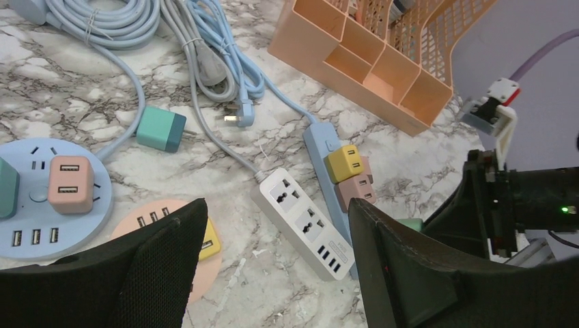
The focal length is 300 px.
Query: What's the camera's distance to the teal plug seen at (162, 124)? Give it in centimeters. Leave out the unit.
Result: 32.9
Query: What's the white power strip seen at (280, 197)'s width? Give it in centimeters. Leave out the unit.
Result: 5.5
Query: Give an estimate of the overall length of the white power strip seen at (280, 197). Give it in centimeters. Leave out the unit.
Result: 15.7
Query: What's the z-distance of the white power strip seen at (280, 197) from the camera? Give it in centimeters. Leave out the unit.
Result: 36.9
